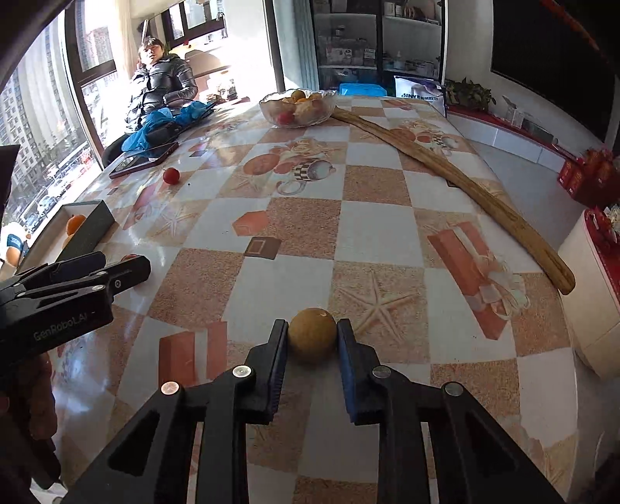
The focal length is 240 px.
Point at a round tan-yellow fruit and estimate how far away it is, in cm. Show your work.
Location: (312, 334)
Opposite edges: (288, 336), (336, 336)
Span in the image = 336 - 288 = 48 px
Real span ≈ 2.2 cm
Distance from the camera = focal length × real span / span in the image = 240 × 2.2 / 48 = 11.0 cm
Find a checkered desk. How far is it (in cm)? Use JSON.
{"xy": [380, 216], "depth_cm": 18.4}
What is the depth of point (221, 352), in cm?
12.5
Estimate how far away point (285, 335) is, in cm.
10.5
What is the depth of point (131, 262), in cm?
12.9
